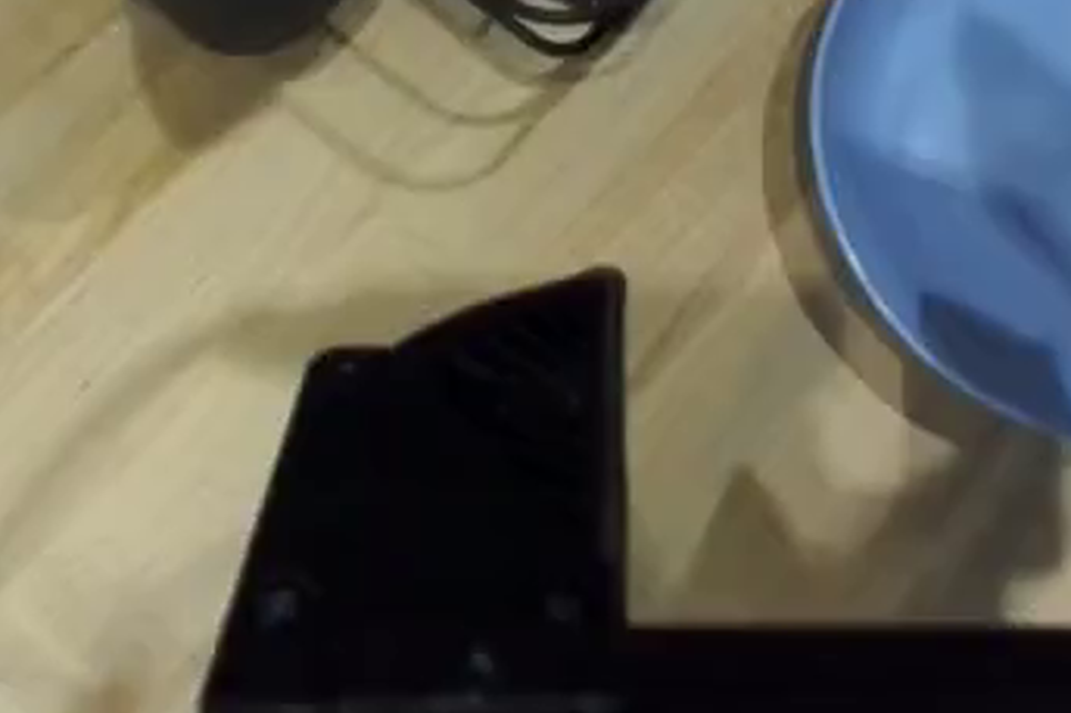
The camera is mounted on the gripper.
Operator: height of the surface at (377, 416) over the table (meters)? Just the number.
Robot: 0.202
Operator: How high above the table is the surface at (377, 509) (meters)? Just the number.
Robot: 0.211
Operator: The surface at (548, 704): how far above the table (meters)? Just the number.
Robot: 0.230
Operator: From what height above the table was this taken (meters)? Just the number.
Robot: 0.318
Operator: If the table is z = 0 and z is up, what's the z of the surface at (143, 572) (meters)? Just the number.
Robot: 0.000
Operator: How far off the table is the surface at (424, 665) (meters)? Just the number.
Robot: 0.225
